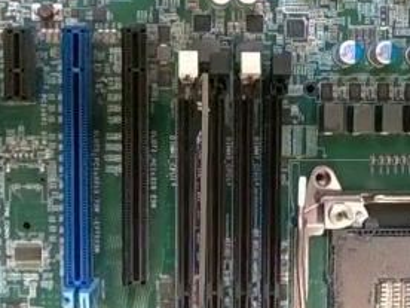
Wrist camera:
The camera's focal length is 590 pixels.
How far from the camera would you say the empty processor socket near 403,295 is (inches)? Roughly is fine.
9 inches

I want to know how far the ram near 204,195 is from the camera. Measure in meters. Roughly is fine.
0.21 meters

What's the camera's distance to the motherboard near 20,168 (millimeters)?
207 millimeters

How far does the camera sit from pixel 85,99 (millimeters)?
197 millimeters

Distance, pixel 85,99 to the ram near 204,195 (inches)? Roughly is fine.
2 inches

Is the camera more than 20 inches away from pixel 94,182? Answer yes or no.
no

